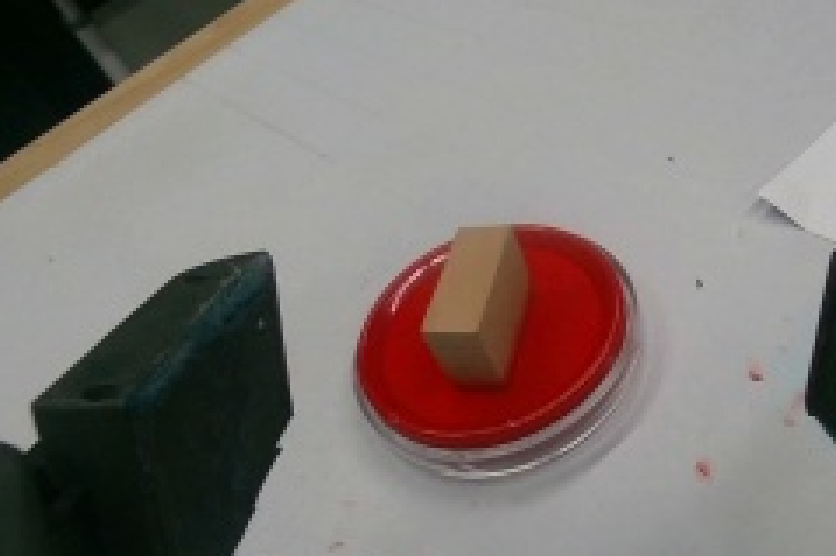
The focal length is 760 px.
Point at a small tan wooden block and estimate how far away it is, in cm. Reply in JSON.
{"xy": [477, 302], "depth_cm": 18.0}
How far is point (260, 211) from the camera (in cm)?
30.2
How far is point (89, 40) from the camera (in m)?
1.482
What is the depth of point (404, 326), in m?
0.217
